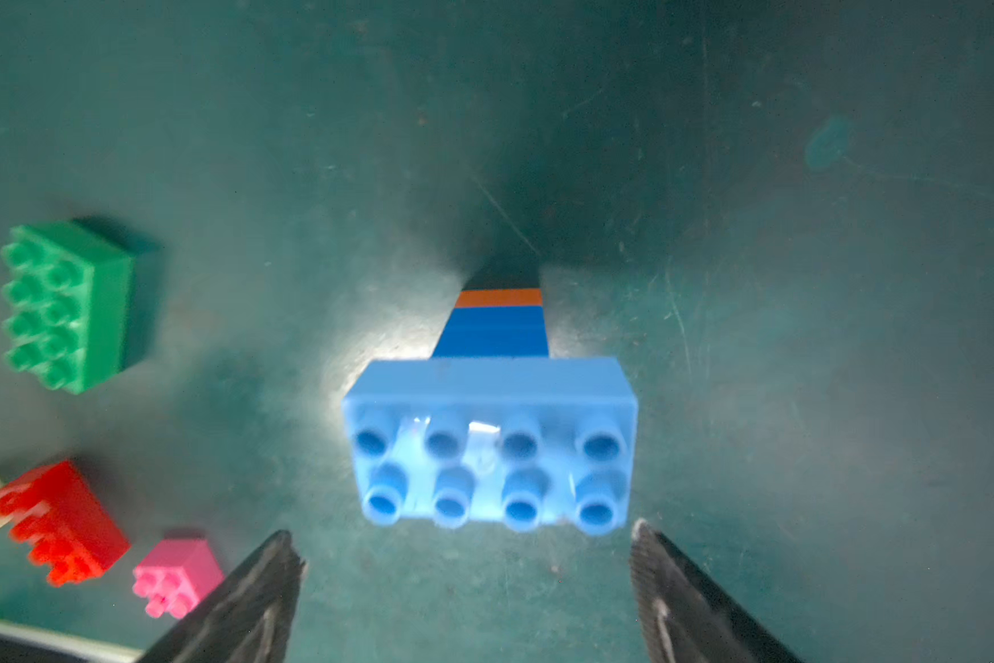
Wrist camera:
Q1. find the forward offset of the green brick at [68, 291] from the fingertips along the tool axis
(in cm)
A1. ~9.3cm.

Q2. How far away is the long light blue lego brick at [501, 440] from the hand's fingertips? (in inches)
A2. ~1.4in.

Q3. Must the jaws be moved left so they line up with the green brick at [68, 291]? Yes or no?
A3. Yes.

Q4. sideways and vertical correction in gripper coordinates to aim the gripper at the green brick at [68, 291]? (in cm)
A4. Left 16.9cm / up 3.0cm.

